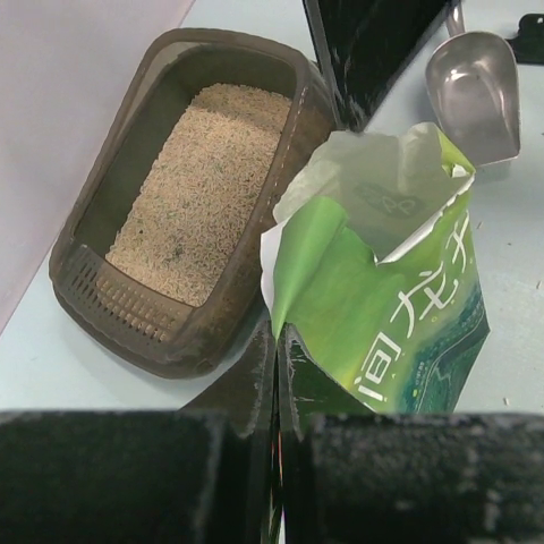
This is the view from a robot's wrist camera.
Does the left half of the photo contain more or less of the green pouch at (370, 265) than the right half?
less

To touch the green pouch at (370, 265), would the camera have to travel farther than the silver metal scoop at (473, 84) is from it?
no

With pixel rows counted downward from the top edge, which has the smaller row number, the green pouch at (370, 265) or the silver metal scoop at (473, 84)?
the silver metal scoop

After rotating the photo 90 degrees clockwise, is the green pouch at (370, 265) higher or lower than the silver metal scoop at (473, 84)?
higher

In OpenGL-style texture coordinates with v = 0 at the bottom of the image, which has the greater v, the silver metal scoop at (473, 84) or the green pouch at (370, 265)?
the silver metal scoop

